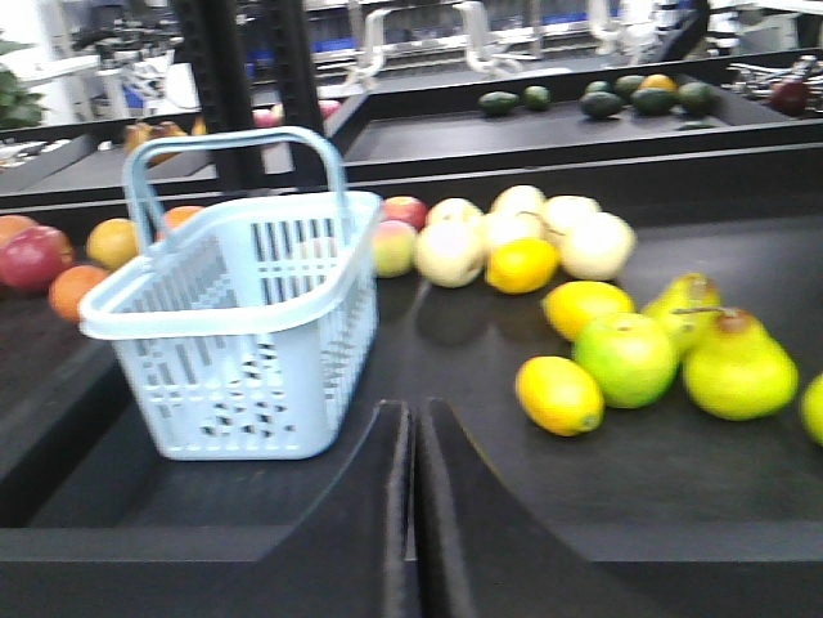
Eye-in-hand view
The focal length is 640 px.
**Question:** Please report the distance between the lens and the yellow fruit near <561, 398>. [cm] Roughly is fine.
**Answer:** 49 centimetres.

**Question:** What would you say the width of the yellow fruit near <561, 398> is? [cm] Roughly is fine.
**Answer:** 8 centimetres.

